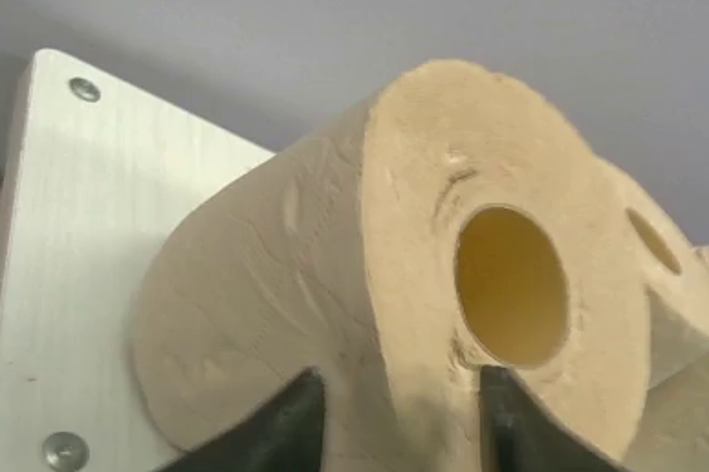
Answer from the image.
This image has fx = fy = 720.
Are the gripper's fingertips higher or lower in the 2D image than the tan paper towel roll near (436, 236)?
Lower.

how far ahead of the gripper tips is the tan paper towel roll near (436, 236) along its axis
Around 0.022 m.

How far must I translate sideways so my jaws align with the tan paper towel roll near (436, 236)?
0.007 m to the right.

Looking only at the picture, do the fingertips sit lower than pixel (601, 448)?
No.

